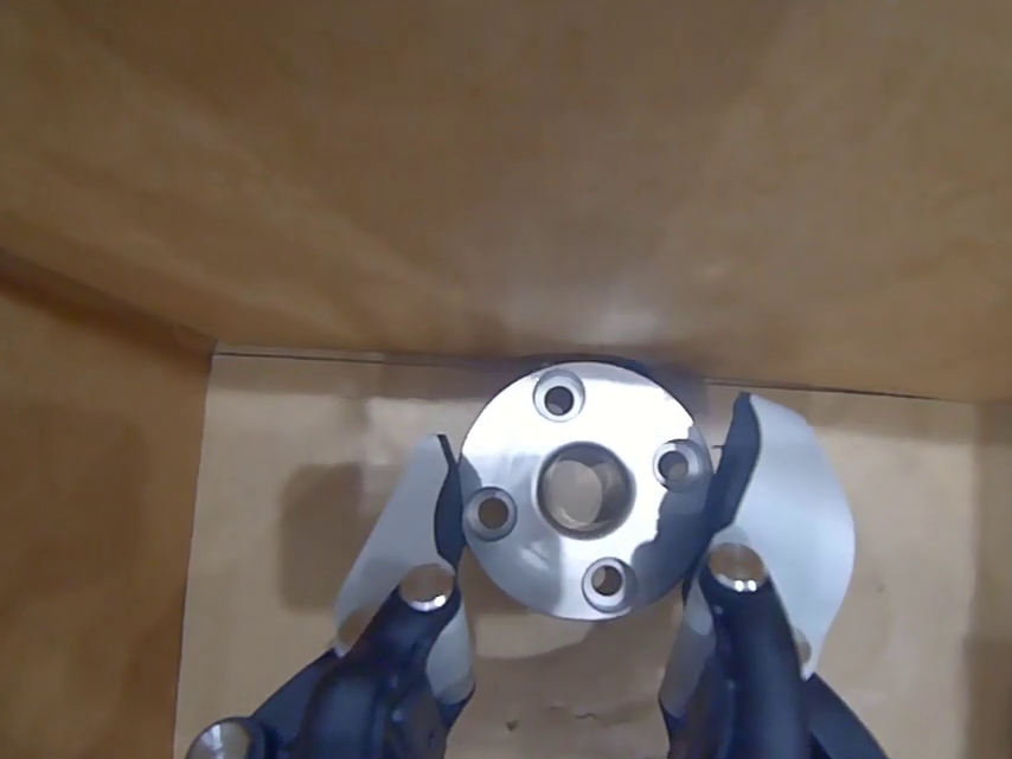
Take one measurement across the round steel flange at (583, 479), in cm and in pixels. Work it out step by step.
Physical size ≈ 5.3 cm
Edge pixels: (571, 618), (595, 361)
Apparent size = √((595 - 571)² + (618 - 361)²) = 258 px
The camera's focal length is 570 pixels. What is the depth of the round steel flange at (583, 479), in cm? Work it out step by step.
Depth = focal length · physical size / apparent size = 570 · 5.3 / 258 = 11.7 cm
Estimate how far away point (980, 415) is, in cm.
14.6
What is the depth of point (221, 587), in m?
0.147
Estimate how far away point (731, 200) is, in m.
0.061
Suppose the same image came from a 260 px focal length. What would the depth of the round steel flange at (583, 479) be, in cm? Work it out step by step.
Depth = focal length · physical size / apparent size = 260 · 5.3 / 258 = 5.3 cm
